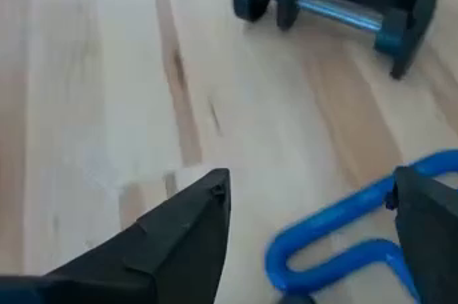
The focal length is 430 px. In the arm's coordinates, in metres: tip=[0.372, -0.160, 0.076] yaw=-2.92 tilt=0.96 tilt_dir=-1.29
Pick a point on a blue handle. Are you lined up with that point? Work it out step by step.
Blue handle: pixel (345, 215)
Going straight down, the gripper lands at: (321, 270)
Gap right in the image ≈ 0.011 m
Gap up in the image ≈ 0.023 m
Image right, in the arm's axes = (cos(yaw), sin(yaw)) = (cos(-2.92), sin(-2.92)) = (-0.976, -0.220)
Image up, in the arm's axes = (-sin(yaw), cos(yaw)) = (0.220, -0.976)
Move = gap right × image right + gap up × image up = 0.011 × (-0.976, -0.220) + 0.023 × (0.220, -0.976) = (-0.006, -0.025) m
Goal = tip + move = (0.372, -0.160) + (-0.006, -0.025) = (0.366, -0.185) m
Length of the move = √((-0.006)² + (-0.025)²) = 0.026 m
Lined up (within 0.02 m)? 0.026 ≥ 0.02, so no
